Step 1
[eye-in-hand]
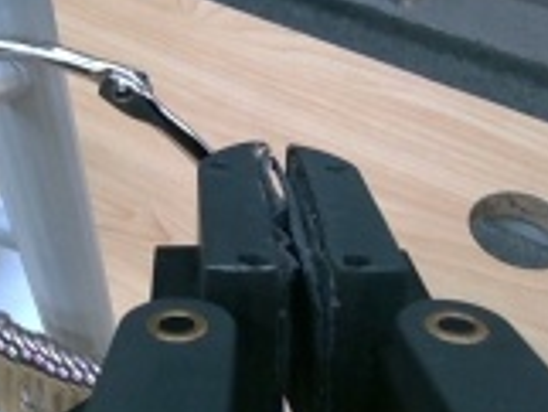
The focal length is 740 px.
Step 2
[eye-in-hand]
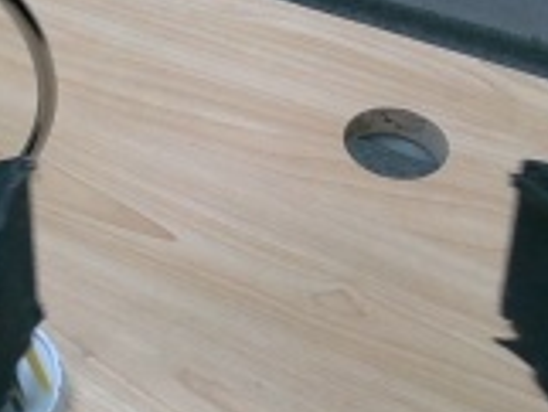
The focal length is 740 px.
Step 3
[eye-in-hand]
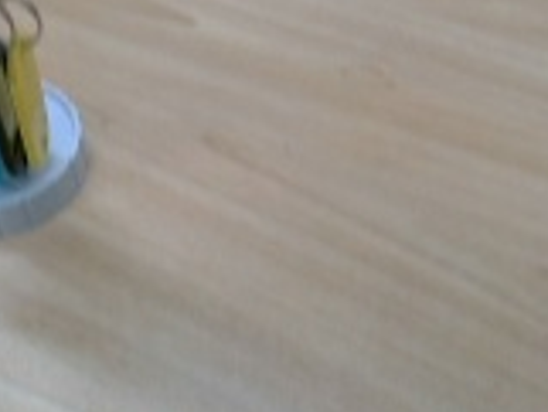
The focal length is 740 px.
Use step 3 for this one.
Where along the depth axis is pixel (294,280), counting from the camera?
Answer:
22.5 centimetres
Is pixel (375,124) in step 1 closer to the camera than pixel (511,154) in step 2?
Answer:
no
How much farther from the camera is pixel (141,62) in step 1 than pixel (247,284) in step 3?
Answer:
23.4 centimetres
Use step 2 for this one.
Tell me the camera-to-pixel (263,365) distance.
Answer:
27.8 centimetres
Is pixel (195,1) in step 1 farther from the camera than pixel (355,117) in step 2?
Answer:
yes
